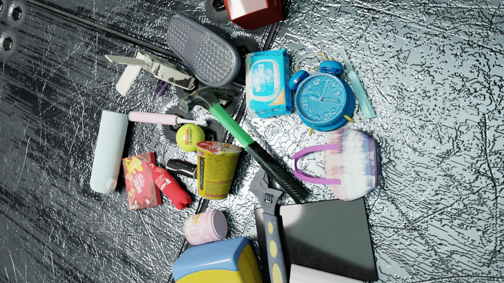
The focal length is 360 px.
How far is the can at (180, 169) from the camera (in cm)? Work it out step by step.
Edge pixels: (166, 163), (197, 172)
Real size ≈ 7.6 cm
Size in the image = √((197 - 166)² + (172 - 163)²) = 32 px
Distance = focal length × real size / size in the image = 360 × 7.6 / 32 = 85.5 cm
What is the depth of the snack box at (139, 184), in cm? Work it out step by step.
Edge pixels: (137, 154), (145, 208)
Real size ≈ 13.4 cm
Size in the image = √((145 - 137)² + (208 - 154)²) = 55 px
Distance = focal length × real size / size in the image = 360 × 13.4 / 55 = 87.7 cm
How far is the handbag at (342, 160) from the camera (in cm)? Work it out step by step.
Edge pixels: (293, 164), (381, 164)
Real size ≈ 17.1 cm
Size in the image = 381 - 293 = 88 px
Distance = focal length × real size / size in the image = 360 × 17.1 / 88 = 70.0 cm
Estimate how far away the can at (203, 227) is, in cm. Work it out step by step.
Edge pixels: (183, 231), (227, 222)
Real size ≈ 9.9 cm
Size in the image = √((227 - 183)² + (231 - 222)²) = 45 px
Distance = focal length × real size / size in the image = 360 × 9.9 / 45 = 79.2 cm
